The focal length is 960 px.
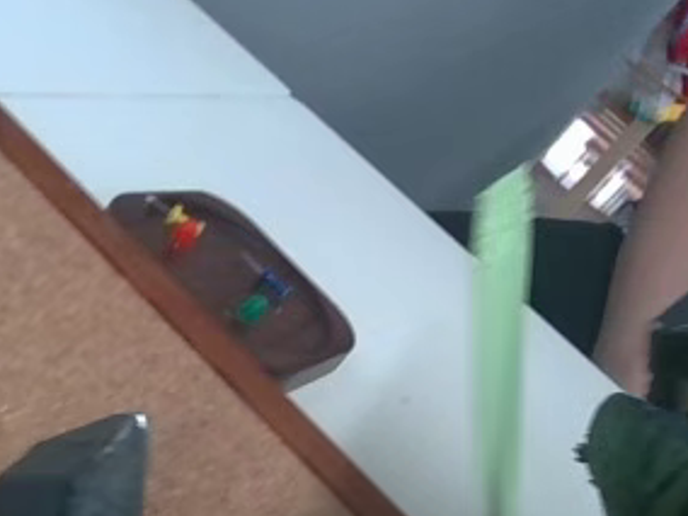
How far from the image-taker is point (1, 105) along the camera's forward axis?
1.025ft

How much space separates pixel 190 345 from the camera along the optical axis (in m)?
0.28

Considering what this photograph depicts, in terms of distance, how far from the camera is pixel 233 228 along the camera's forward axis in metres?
0.37

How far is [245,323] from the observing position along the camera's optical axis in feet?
1.04

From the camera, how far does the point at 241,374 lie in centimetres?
28.1

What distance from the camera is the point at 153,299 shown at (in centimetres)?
28.4

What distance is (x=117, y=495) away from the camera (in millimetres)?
88

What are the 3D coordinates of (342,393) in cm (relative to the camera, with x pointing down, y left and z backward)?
(5.0, 0.0, -34.3)

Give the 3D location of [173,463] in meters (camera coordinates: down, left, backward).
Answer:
(0.051, 0.042, -0.229)

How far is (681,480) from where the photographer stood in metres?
0.08

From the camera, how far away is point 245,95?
1.889 ft

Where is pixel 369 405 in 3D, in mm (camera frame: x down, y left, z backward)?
(56, -9, -350)
